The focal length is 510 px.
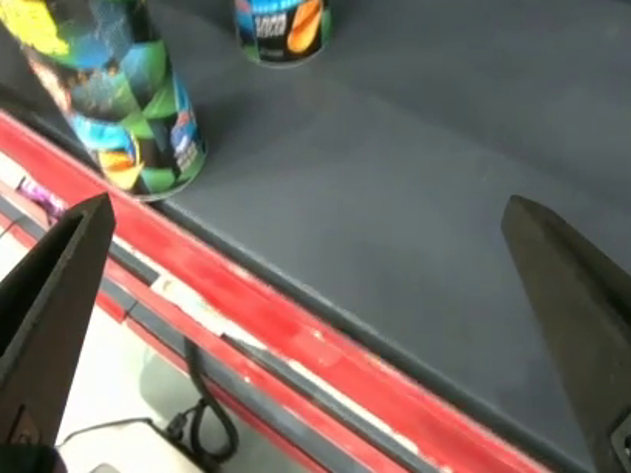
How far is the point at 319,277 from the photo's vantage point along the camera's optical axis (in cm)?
26.4

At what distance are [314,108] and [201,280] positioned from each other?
0.417ft

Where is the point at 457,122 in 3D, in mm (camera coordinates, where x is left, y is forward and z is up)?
(-84, 308, 68)

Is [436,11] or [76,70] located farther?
[436,11]

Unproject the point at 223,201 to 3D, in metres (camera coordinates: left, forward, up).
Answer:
(0.053, 0.287, 0.020)

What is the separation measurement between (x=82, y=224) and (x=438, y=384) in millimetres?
189

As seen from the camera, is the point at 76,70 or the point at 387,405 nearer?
the point at 76,70

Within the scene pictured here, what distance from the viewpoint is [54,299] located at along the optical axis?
0.084 m

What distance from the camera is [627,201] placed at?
0.279m

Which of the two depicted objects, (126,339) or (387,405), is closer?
(387,405)

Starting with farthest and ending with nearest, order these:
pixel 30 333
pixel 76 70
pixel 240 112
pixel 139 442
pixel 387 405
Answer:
pixel 139 442 > pixel 240 112 > pixel 387 405 > pixel 76 70 > pixel 30 333

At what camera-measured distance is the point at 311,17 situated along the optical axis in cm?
30.7

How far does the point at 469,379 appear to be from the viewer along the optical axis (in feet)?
0.787

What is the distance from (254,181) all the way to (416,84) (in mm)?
121

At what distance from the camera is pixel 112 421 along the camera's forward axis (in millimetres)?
1092

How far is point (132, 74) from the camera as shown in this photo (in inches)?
8.51

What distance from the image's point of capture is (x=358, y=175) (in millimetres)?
293

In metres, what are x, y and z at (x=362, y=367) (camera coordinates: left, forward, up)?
(-0.023, 0.255, -0.065)

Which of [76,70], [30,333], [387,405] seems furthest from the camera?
[387,405]

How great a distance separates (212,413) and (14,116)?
2.886 ft

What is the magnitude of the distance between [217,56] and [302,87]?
0.227ft

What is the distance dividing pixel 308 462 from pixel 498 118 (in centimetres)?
88.1

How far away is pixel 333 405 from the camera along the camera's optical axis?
0.639m
